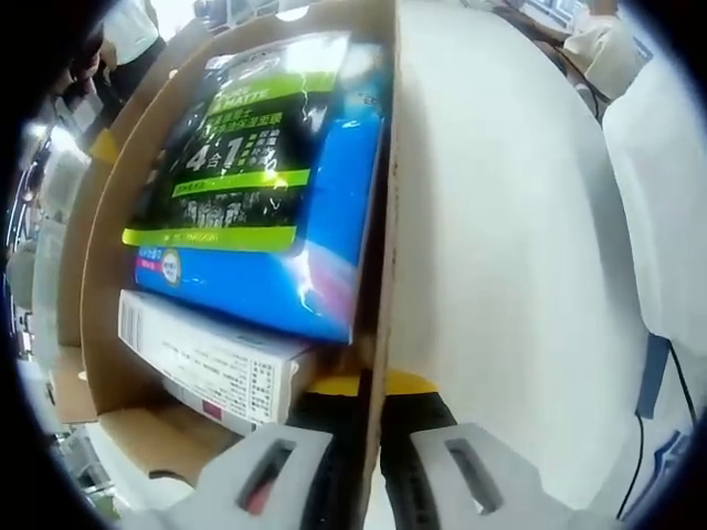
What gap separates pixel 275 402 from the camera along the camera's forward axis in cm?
6.4

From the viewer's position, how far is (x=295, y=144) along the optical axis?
0.081 metres

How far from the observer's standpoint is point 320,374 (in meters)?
0.090

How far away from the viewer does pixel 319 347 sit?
0.300 feet

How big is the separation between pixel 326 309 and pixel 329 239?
24 millimetres

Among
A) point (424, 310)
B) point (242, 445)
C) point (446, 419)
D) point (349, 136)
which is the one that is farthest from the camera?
point (424, 310)

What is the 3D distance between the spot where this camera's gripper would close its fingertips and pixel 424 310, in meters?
0.045

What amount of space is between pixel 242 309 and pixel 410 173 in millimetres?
126

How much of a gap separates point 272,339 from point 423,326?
8.1cm

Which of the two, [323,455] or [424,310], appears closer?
[323,455]

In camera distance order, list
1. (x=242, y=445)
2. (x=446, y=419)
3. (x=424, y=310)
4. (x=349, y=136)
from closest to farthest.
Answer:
(x=242, y=445) < (x=446, y=419) < (x=349, y=136) < (x=424, y=310)

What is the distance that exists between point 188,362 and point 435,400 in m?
0.098

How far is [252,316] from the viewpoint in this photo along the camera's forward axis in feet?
0.255

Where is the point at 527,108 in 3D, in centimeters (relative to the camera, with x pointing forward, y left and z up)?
(15.0, -16.4, 16.1)

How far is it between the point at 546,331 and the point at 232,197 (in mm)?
189

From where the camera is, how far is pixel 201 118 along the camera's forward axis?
91 millimetres

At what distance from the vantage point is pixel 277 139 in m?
0.082

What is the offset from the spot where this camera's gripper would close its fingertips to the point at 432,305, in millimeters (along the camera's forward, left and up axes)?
(2, -40, 30)

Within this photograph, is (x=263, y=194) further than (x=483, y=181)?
No

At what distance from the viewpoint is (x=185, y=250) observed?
0.255ft

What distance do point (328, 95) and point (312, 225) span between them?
67 millimetres

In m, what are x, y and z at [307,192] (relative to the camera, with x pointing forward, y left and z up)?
(0.078, 0.020, 0.027)

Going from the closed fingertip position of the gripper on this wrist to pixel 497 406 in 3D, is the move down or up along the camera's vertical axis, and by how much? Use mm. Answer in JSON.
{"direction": "down", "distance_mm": 37}

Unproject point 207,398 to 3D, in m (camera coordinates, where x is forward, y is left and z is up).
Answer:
(0.064, 0.060, -0.050)

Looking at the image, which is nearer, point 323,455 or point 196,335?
point 323,455

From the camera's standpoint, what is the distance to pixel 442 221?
0.135m

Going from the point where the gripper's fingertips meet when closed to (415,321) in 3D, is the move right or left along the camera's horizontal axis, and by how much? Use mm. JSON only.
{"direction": "right", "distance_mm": 31}
